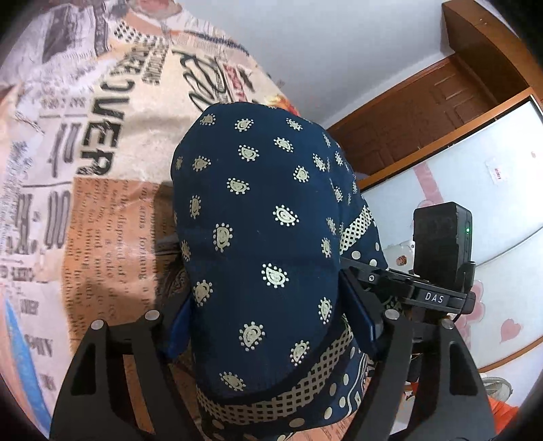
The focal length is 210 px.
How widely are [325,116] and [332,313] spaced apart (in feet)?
7.686

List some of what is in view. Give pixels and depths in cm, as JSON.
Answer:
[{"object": "newspaper-print bedspread", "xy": [102, 190], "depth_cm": 14.7}, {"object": "folded garment", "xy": [258, 237], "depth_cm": 9.8}, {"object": "wooden door", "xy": [424, 115], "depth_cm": 137.1}]

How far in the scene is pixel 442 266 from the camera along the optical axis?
149mm

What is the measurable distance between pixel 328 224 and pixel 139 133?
8.14 inches

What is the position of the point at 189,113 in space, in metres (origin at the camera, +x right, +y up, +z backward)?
(-0.096, 0.123, -0.208)

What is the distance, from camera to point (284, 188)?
0.111 m

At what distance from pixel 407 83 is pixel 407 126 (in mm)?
525

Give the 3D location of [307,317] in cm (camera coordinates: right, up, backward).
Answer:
(1.7, -4.7, -9.1)

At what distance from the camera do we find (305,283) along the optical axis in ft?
0.318

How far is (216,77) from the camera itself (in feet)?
0.913

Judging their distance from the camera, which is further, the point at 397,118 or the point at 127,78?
the point at 397,118

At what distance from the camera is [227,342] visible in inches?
3.19

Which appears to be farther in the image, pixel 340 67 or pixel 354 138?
pixel 354 138

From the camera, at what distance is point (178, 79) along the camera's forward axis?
206 millimetres

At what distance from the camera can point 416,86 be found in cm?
138.2

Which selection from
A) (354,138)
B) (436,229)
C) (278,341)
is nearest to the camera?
(278,341)

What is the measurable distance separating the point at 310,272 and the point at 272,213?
0.035 meters

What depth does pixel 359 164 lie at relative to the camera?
6.049 feet
